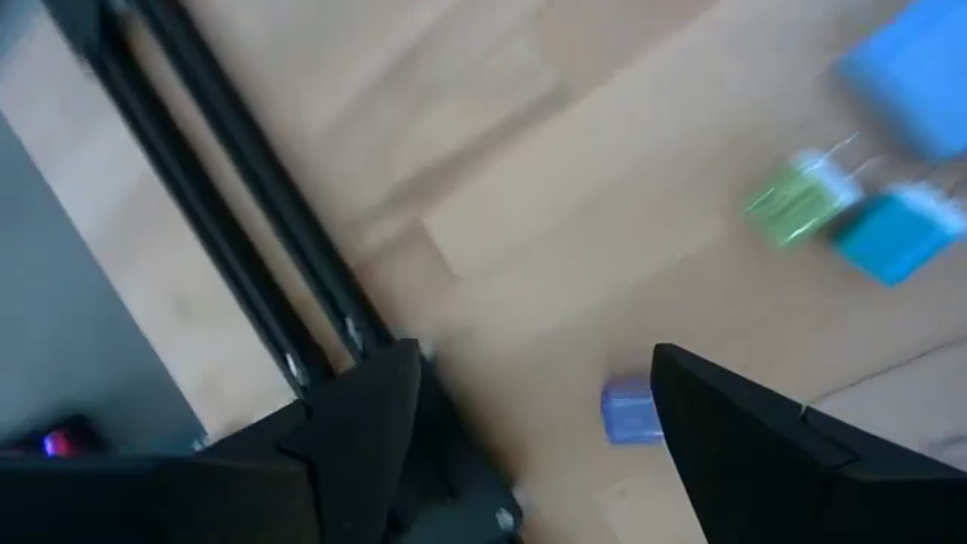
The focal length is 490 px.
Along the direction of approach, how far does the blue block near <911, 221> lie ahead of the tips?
9.0 cm

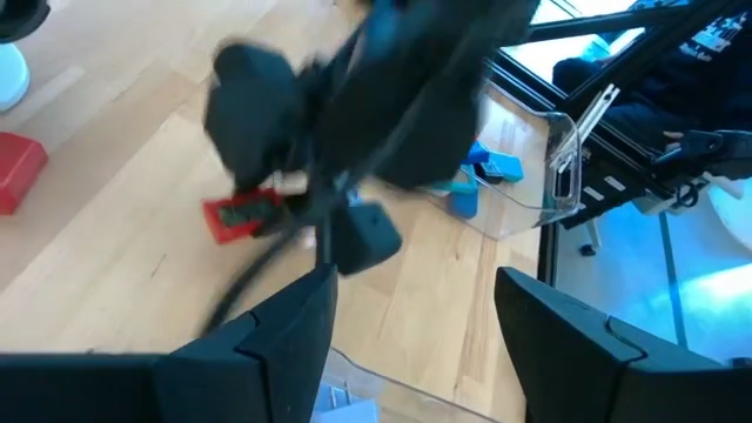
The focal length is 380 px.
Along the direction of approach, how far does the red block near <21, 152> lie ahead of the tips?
18.7 cm

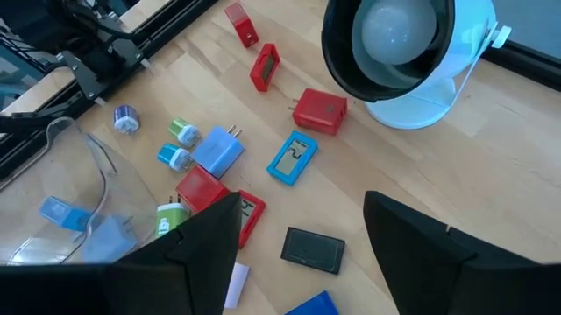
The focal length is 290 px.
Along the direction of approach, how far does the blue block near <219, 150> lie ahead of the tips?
25.3 cm

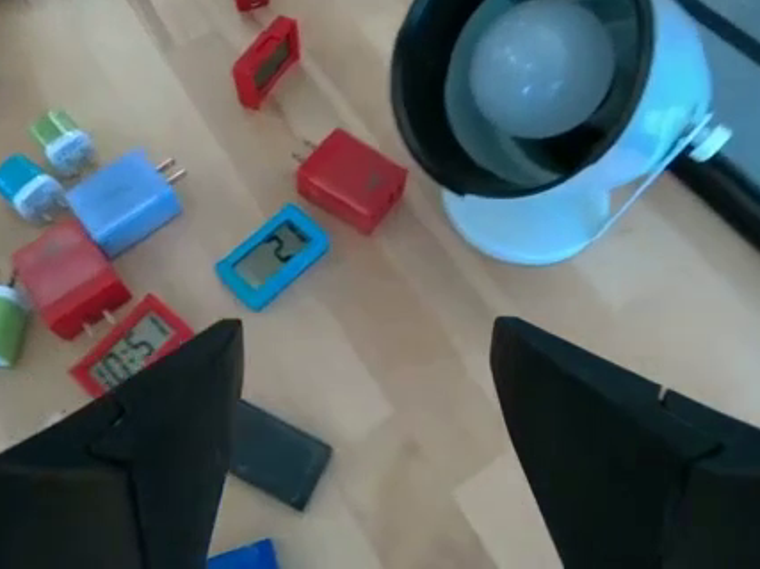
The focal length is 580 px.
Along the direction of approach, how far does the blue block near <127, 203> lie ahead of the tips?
24.5 cm

